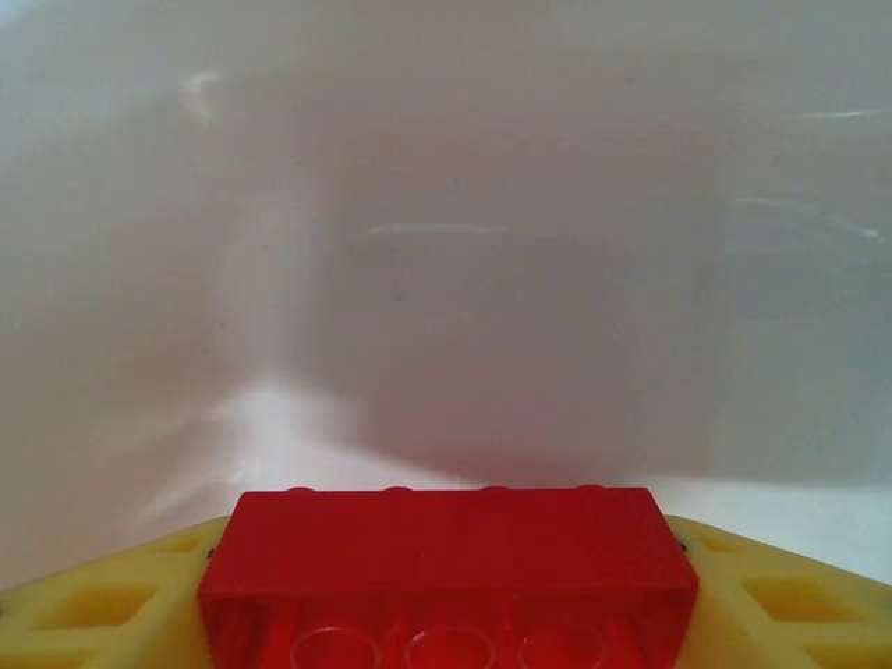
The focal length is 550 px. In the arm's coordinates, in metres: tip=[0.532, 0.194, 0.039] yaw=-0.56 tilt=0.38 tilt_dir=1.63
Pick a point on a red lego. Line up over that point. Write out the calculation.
Red lego: at (494, 577)
Going straight down, the gripper lands at: (449, 547)
Offset right in the image ≈ 0.010 m
Offset up in the image ≈ 0.007 m (measured in the arm's xy plane; from this camera angle, the point appears below the landing spot)
Image right, in the arm's axes = (cos(yaw), sin(yaw)) = (cos(-0.56), sin(-0.56)) = (0.847, -0.531)
Image up, in the arm's axes = (-sin(yaw), cos(yaw)) = (0.531, 0.847)
Move = offset right × image right + offset up × image up = 0.010 × (0.847, -0.531) + 0.007 × (0.531, 0.847) = (0.012, 0.001) m
Goal = tip + move = (0.532, 0.194) + (0.012, 0.001) = (0.544, 0.195) m
Length of the move = √(0.012² + 0.001²) = 0.012 m
Lined up before moving (within 0.02 m)? 0.012 < 0.02, so yes
